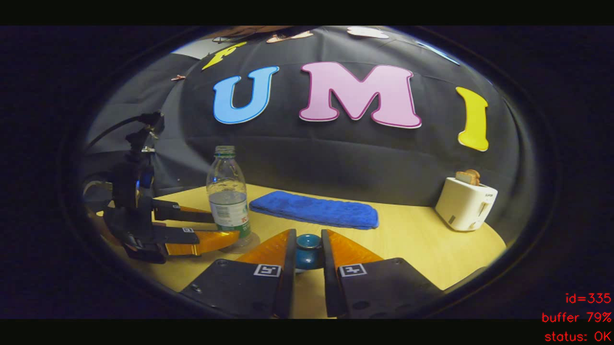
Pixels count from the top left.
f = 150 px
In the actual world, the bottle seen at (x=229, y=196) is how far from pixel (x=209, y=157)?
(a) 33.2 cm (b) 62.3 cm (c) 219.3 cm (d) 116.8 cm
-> (b)
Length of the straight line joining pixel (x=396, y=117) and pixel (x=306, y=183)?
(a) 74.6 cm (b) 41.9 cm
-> (b)
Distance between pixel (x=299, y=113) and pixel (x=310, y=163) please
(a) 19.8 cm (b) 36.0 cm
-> (a)
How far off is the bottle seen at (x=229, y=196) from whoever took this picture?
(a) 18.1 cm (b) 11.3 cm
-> (a)
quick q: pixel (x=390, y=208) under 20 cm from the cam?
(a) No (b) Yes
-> (a)
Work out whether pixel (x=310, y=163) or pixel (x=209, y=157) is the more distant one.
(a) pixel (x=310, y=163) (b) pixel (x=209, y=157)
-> (b)
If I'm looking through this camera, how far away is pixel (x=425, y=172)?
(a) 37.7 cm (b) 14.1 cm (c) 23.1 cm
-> (a)
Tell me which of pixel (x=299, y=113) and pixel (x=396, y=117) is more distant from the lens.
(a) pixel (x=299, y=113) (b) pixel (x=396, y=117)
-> (a)
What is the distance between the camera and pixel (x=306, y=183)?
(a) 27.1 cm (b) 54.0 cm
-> (b)
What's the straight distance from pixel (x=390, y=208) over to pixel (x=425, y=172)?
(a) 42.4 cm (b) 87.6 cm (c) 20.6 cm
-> (c)
